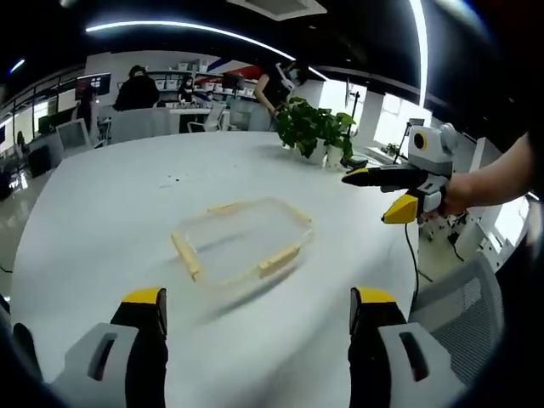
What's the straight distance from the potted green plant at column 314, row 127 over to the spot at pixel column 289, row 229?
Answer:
1.6 feet
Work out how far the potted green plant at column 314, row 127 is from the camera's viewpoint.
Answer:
2.1 feet
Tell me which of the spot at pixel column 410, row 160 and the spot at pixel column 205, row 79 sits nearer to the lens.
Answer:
The spot at pixel column 410, row 160
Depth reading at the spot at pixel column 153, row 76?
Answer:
11.2 feet
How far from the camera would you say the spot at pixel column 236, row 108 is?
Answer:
7.4 feet
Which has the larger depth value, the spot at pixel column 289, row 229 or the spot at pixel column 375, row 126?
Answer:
The spot at pixel column 375, row 126
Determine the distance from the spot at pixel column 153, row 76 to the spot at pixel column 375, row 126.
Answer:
22.9 feet
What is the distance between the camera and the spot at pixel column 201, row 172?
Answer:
1.6 feet
